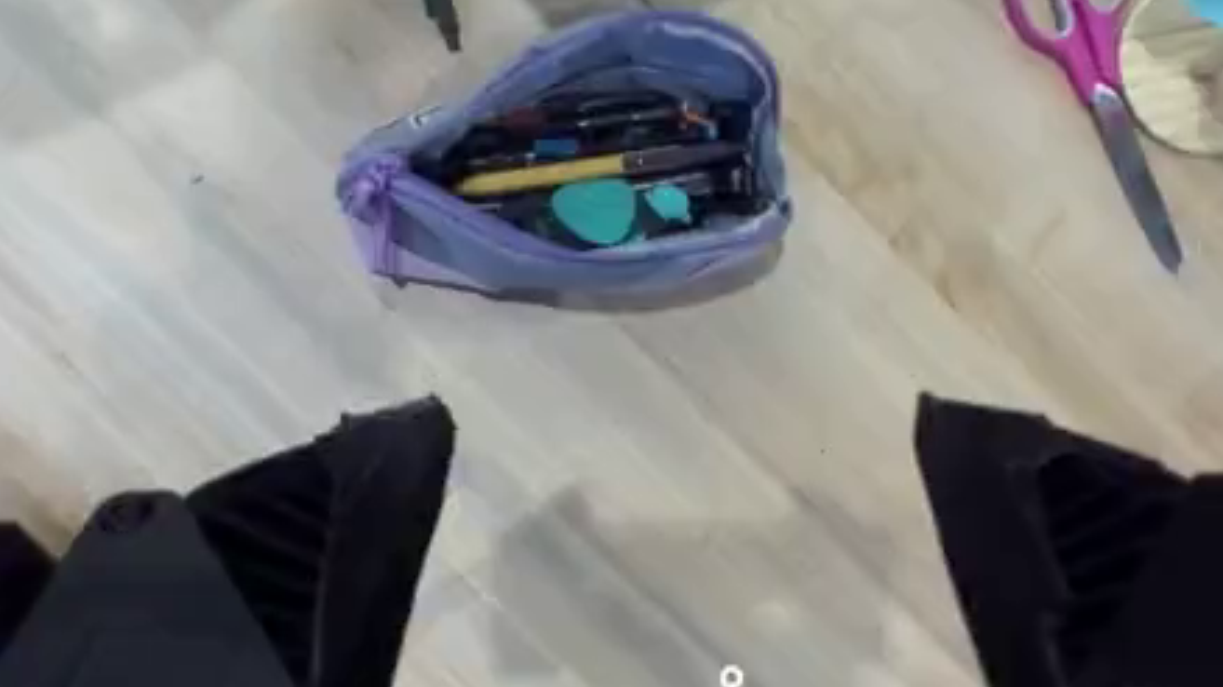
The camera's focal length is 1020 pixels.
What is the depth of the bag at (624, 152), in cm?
47.9
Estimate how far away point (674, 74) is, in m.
0.497
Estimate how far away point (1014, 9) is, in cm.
57.5
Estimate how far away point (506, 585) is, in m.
0.516
